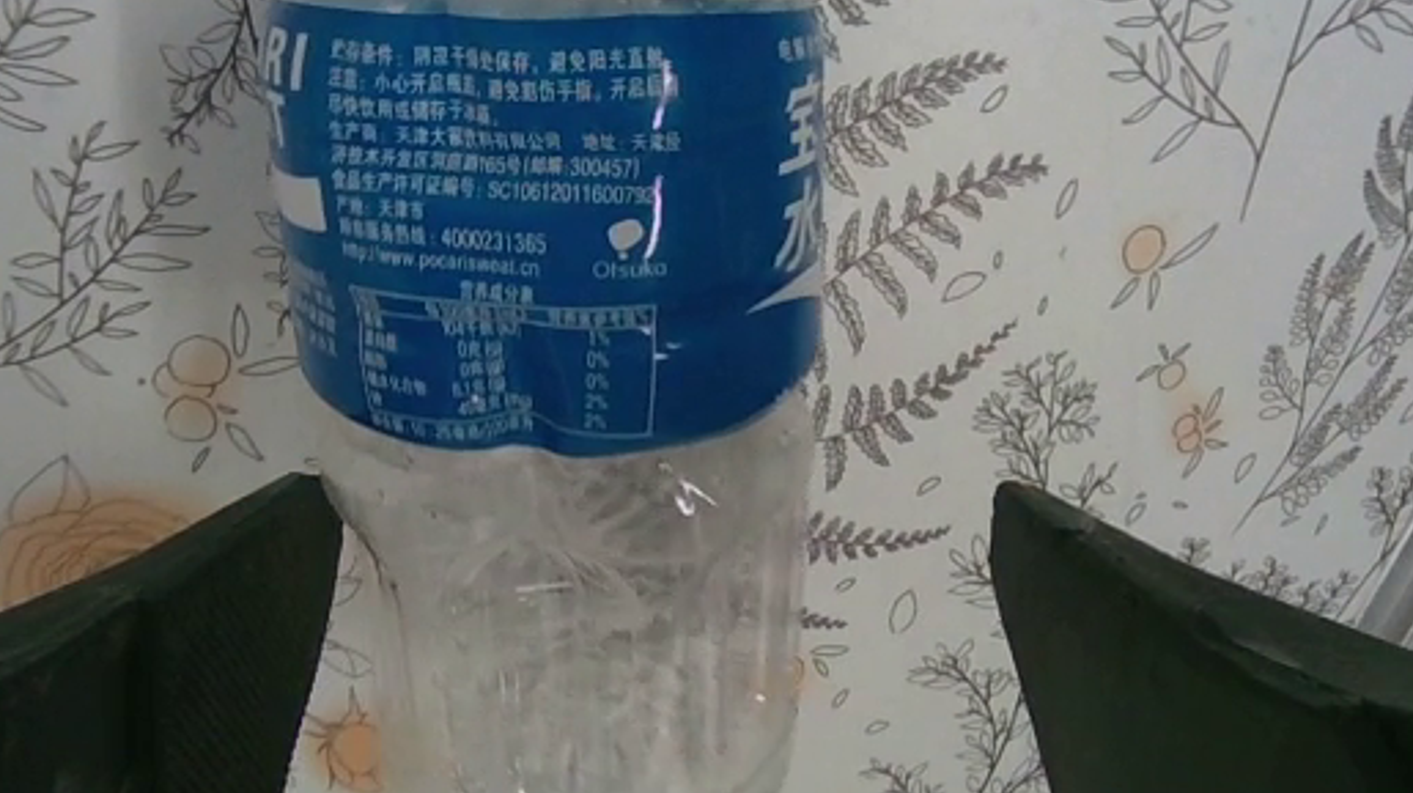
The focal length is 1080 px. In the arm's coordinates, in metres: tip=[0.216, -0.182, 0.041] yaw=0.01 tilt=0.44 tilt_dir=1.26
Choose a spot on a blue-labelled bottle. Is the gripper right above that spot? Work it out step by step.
Blue-labelled bottle: pixel (539, 201)
Where the gripper would land: (628, 380)
Offset right in the picture ≈ -0.014 m
Offset up in the picture ≈ 0.051 m
Picture right, in the arm's axes = (cos(yaw), sin(yaw)) = (cos(0.01), sin(0.01)) = (1.000, 0.010)
Picture up, in the arm's axes = (-sin(yaw), cos(yaw)) = (-0.010, 1.000)
Move = offset right × picture right + offset up × picture up = -0.014 × (1.000, 0.010) + 0.051 × (-0.010, 1.000) = (-0.015, 0.051) m
Goal = tip + move = (0.216, -0.182) + (-0.015, 0.051) = (0.201, -0.131) m
Length of the move = √((-0.015)² + 0.051²) = 0.053 m
Lined up (within 0.02 m)? 0.053 ≥ 0.02, so no
